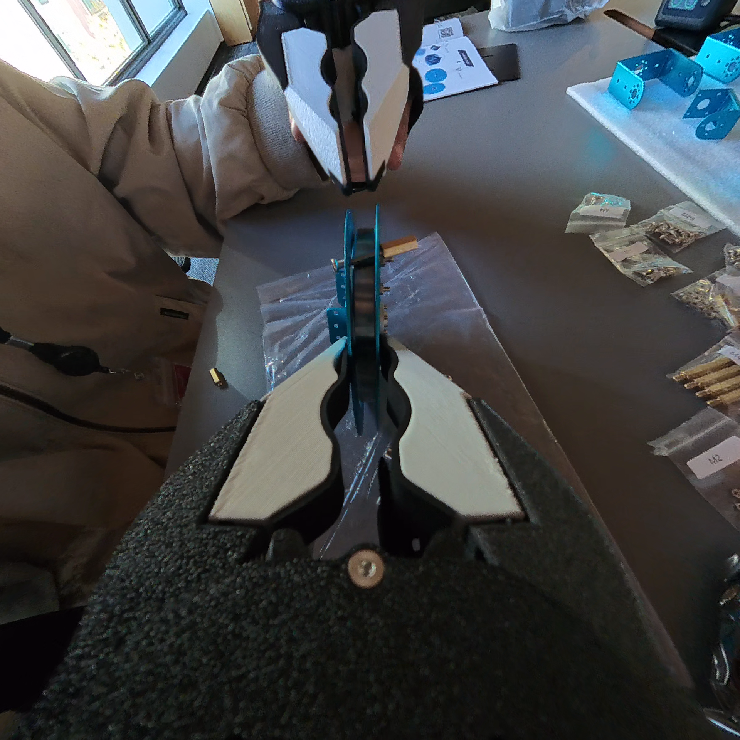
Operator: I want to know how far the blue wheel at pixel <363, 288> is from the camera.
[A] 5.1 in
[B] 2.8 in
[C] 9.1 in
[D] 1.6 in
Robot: [A] 5.1 in
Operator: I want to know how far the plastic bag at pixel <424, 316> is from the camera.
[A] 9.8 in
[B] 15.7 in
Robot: [A] 9.8 in
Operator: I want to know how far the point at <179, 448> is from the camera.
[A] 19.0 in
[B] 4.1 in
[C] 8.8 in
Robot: [C] 8.8 in
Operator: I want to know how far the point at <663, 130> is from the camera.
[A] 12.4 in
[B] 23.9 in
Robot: [A] 12.4 in
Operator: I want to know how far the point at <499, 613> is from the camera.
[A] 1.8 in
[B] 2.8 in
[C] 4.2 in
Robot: [A] 1.8 in
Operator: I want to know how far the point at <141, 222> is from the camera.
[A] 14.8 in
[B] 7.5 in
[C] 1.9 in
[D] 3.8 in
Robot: [A] 14.8 in
